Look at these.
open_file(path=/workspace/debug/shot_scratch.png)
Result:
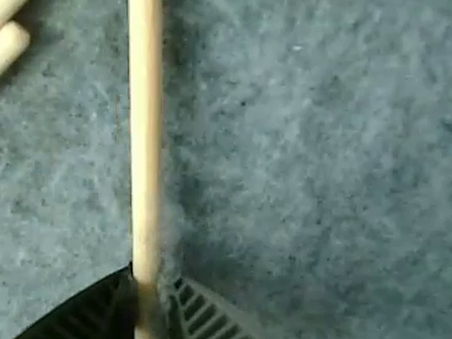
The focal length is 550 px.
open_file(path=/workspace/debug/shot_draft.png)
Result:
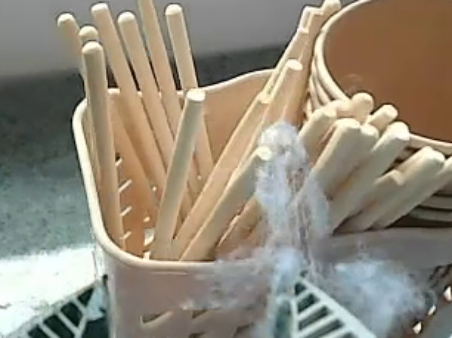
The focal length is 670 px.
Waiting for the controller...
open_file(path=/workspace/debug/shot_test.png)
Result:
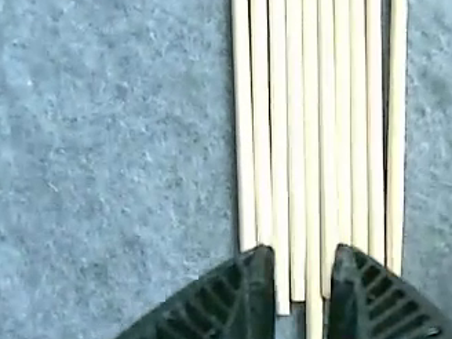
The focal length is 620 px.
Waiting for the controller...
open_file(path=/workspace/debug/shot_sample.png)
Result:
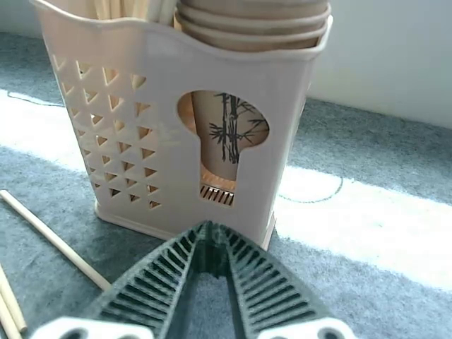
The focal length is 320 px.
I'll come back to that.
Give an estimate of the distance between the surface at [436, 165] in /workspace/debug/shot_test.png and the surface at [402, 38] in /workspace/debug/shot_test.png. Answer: Roughly 4.7 cm.
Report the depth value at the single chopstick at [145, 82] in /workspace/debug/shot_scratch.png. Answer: Close to 10.1 cm.
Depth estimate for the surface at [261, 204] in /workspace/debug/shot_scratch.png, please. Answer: Maybe 12.4 cm.
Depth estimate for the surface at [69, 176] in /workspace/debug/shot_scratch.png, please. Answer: 11.3 cm or so.
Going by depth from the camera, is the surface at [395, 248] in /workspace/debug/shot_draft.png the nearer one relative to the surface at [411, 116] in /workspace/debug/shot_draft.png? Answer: Yes.
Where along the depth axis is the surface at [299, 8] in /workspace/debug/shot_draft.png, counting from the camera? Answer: Around 49.9 cm.
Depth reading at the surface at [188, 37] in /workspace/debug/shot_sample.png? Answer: It's 13.5 cm away.
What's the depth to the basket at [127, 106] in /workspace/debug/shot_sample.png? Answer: Estimated at 17.2 cm.
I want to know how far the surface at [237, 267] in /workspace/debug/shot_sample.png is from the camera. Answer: Its depth is about 10.5 cm.
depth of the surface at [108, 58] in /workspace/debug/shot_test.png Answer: Roughly 21.7 cm from the viewpoint.
